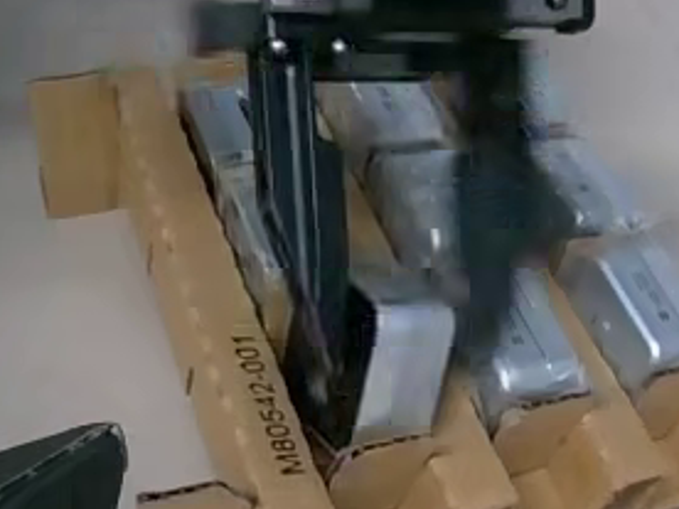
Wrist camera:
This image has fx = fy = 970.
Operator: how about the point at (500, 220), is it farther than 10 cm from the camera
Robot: Yes.
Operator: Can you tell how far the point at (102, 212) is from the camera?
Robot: 31.7 cm.
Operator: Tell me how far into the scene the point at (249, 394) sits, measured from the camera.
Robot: 23.4 cm.
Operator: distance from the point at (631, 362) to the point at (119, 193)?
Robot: 16.4 cm.
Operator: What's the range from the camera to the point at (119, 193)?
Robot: 31.2 cm.
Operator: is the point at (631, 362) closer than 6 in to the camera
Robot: No.
